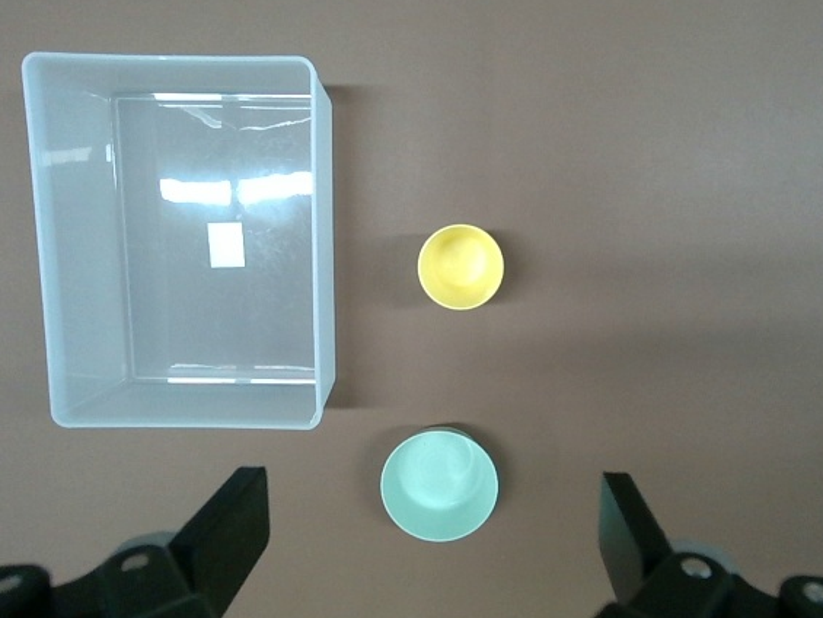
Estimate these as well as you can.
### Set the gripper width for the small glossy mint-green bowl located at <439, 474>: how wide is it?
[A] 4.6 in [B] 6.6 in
A

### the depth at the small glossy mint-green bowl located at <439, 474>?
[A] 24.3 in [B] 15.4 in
A

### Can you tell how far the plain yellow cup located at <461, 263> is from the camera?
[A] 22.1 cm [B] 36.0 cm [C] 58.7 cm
C

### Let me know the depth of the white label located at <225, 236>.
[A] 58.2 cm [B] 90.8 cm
A

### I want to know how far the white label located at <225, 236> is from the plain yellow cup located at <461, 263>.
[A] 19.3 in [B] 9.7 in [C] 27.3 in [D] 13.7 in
B

